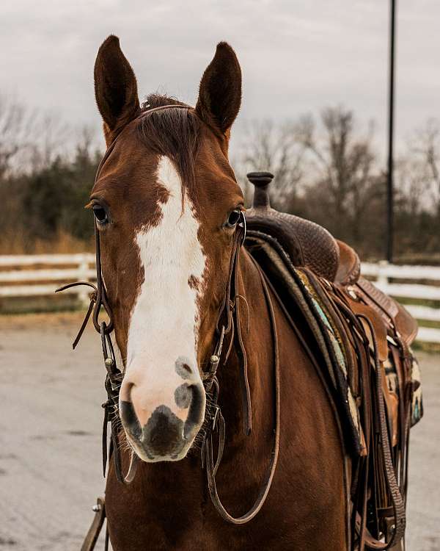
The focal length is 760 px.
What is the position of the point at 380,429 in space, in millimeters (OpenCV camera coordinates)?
(613, 587, 2914)

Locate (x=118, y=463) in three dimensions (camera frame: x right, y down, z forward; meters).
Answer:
(-0.30, 0.55, 2.22)

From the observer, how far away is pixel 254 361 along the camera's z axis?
2.27 m

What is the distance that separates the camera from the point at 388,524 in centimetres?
295

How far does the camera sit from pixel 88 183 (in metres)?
29.8

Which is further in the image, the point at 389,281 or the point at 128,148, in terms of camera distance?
the point at 389,281

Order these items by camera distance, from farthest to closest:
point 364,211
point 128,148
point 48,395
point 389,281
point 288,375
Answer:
point 364,211, point 389,281, point 48,395, point 288,375, point 128,148

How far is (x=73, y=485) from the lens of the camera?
510 centimetres

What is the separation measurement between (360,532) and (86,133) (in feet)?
104

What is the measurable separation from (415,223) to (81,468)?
2598 centimetres

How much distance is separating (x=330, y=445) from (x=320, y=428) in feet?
0.23

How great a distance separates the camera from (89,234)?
25.3 metres

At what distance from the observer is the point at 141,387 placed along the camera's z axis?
1650mm

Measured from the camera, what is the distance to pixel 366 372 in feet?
9.62

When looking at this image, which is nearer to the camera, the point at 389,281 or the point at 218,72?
the point at 218,72

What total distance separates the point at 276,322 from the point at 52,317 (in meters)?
14.1

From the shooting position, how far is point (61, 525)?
439 centimetres

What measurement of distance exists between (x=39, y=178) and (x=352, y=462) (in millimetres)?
29655

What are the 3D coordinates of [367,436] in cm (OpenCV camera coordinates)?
(54, 59, 281)

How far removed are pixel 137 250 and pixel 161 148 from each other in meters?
0.31

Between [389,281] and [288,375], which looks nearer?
[288,375]

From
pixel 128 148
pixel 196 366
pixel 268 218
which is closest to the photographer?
pixel 196 366

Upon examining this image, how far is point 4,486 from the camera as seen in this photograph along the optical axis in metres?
5.04
